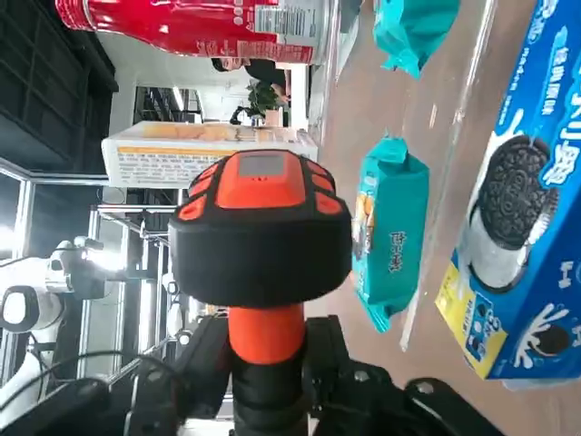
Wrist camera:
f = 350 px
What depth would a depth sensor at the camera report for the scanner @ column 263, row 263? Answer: About 90 millimetres.
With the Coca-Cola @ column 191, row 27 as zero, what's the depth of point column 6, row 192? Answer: About 3106 millimetres.
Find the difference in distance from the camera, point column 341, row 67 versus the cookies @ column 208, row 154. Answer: About 531 millimetres.
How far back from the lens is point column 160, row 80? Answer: About 5705 millimetres.
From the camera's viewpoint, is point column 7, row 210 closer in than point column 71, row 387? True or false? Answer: False.
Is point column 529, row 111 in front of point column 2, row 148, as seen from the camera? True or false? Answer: True.
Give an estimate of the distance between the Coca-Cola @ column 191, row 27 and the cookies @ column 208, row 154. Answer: About 88 millimetres.
